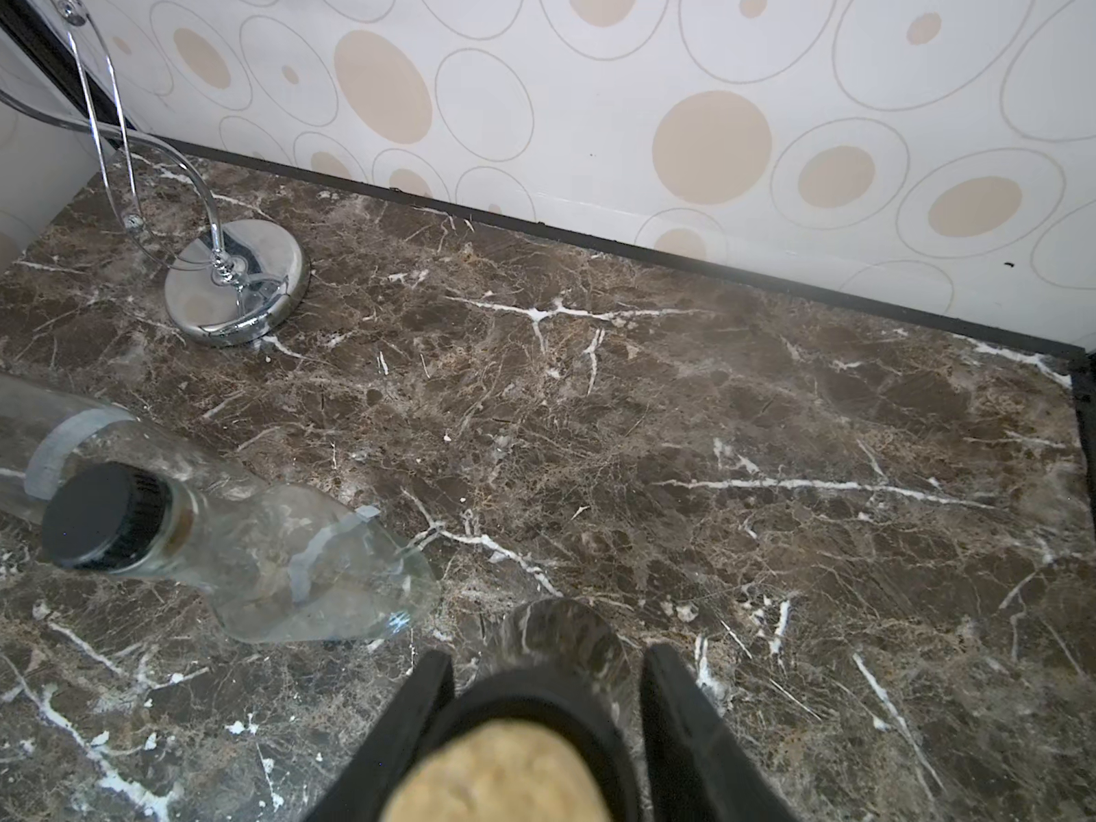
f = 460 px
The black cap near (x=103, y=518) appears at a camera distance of 12.6 centimetres.
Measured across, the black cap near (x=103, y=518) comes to 3.0 centimetres.
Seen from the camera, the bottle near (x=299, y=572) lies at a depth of 19.0 centimetres.
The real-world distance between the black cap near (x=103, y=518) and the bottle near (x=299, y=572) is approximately 7.6 centimetres.
